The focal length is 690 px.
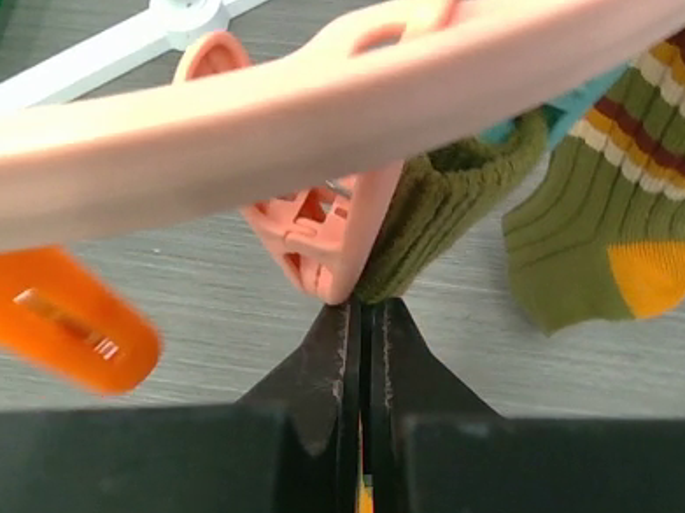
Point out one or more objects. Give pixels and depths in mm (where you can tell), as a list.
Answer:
- pink ring hanger [347,105]
- pink clip [321,237]: 113 mm

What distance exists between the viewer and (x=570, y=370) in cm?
43.1

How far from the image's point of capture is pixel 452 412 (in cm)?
8.2

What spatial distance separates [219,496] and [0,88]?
0.57 m

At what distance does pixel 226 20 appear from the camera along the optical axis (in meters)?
0.55

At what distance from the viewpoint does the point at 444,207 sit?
11.0 centimetres

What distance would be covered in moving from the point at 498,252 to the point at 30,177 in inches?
16.76

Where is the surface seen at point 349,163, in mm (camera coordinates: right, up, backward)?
(1, 9, -69)

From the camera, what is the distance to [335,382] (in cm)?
9.3

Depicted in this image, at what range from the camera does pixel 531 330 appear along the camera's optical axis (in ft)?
1.45

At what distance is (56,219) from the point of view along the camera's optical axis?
63 mm

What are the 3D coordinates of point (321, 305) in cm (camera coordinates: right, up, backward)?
(-1.3, -3.2, -46.2)

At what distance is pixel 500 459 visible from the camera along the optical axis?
0.108ft

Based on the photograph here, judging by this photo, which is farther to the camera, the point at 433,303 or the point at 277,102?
the point at 433,303

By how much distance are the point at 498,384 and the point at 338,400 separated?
365 mm

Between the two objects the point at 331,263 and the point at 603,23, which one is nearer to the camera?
the point at 603,23

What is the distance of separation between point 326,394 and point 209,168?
0.04 metres

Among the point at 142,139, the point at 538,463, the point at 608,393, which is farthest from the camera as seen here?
the point at 608,393
